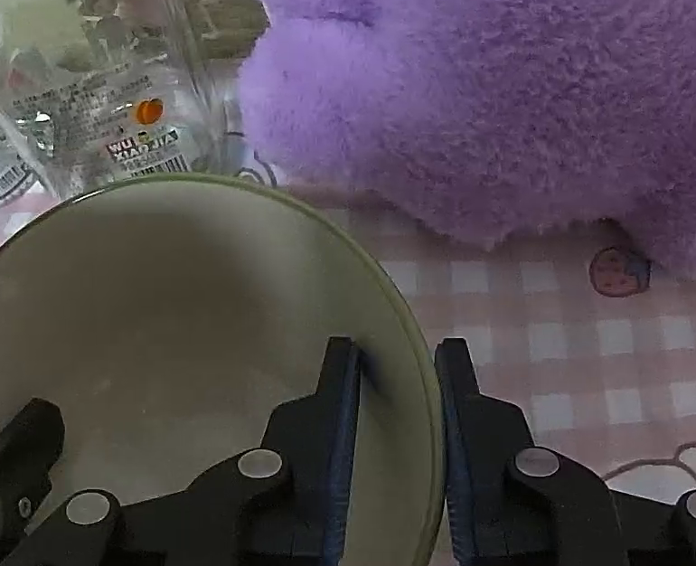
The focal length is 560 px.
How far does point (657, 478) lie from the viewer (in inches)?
5.82

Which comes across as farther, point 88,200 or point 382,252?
point 382,252

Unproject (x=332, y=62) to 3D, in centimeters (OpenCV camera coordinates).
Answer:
(-0.6, -7.0, 16.8)

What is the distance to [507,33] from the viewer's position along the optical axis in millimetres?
136

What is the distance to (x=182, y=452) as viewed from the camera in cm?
15.6

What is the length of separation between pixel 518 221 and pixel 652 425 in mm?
81

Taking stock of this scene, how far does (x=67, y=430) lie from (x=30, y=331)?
0.105 feet

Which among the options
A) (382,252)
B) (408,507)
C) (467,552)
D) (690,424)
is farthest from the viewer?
(382,252)

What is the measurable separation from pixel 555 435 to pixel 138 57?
0.17 m

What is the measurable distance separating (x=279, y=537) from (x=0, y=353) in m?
0.10

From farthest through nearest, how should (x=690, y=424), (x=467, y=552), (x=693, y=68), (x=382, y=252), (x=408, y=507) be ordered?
1. (x=382, y=252)
2. (x=690, y=424)
3. (x=693, y=68)
4. (x=408, y=507)
5. (x=467, y=552)

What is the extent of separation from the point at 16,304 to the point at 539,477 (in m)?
0.13

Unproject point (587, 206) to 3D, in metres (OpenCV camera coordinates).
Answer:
(0.076, -0.023, 0.163)

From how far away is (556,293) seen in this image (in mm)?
181

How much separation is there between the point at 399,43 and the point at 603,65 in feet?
0.20

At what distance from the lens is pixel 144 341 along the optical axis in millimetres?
158

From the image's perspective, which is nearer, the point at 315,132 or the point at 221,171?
the point at 315,132

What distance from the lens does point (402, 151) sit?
0.539ft

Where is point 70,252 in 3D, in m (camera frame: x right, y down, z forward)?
(-0.075, -0.006, 0.137)

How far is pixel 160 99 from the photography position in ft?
0.53

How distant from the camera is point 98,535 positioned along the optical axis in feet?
0.22

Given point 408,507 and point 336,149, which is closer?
point 408,507

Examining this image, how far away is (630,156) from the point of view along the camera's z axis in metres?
0.14
